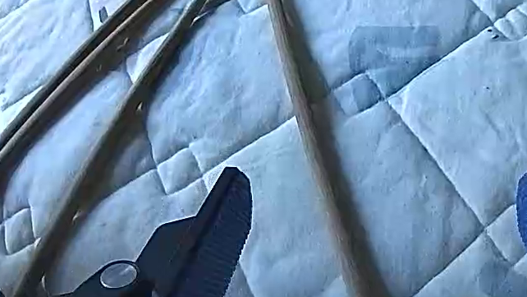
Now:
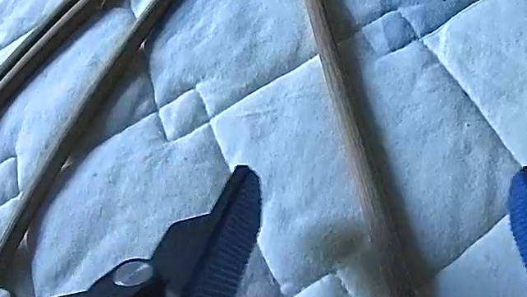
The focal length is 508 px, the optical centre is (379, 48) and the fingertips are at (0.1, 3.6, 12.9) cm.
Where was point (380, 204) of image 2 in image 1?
[350, 246]
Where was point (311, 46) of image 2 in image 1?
[289, 107]
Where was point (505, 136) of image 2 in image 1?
[459, 186]
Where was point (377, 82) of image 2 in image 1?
[346, 141]
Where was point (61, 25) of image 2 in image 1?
[64, 87]
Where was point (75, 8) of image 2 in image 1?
[76, 71]
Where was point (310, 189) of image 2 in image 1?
[291, 236]
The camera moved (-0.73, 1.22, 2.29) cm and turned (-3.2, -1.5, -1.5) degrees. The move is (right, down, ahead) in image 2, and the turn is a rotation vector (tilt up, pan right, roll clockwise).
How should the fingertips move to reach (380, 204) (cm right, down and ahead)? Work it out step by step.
In image 1: (350, 246)
Lens distortion: too large to triangulate
Depth ≈ 13.5 cm
Right of the camera ≈ 0.0 cm
Down from the camera ≈ 4.3 cm
Offset = (right, down, depth) − fingertips = (0.0, 4.3, 13.5) − (0.1, 3.6, 12.9) = (-0.1, 0.7, 0.6) cm
Would the fingertips close on that exact spot? yes
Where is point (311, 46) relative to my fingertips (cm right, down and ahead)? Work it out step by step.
In image 1: (289, 107)
Lens distortion: small
Without the rotation = (289, 107) rotated by (3.2, 1.5, 1.5) degrees = (302, 76)
Parallax in y = 76 − 46 = 30 px
Pixels from centre = 76 − 48 = 28 px
Depth = (focal length × move down − pixels from centre × move ahead) / parallax = (508 × 1.22 − 28 × 2.29) / 30 = (619.76 − 64.12) / 30 = 555.64 / 30 = 18.5 cm
Right of the camera = (x − centre x) × depth / focal length = (311 − 379) × 18.5 / 508 = -2.5 cm
Down from the camera = (y − centre y) × depth / focal length = (46 − 48) × 18.5 / 508 = -0.1 cm
Offset = (right, down, depth) − fingertips = (-2.5, -0.1, 18.5) − (0.1, 3.6, 12.9) = (-2.6, -3.7, 5.6) cm
Would the fingertips close on that exact spot? no
